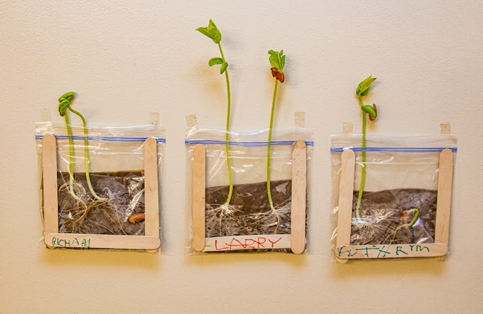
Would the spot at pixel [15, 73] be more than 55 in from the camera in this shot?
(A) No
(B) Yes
A
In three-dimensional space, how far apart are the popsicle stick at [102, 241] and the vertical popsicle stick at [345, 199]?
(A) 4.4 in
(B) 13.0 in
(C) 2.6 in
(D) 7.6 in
B
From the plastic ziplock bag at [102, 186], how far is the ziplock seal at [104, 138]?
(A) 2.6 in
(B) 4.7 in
A
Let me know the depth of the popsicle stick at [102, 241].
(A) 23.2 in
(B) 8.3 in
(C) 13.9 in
A
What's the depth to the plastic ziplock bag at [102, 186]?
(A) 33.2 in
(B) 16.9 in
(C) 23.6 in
C
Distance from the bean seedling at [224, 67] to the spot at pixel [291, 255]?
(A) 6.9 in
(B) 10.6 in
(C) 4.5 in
B
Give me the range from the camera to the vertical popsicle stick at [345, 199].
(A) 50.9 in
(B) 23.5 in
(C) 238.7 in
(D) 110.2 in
B
